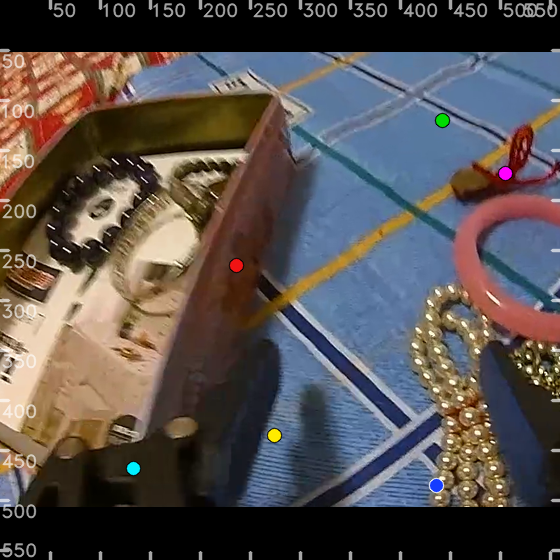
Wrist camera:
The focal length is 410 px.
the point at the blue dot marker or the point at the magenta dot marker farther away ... the point at the magenta dot marker
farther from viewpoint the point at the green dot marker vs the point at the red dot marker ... the point at the green dot marker
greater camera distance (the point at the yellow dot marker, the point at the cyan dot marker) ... the point at the yellow dot marker
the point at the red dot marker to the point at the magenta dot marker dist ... 13 cm
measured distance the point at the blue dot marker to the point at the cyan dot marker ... 9 cm
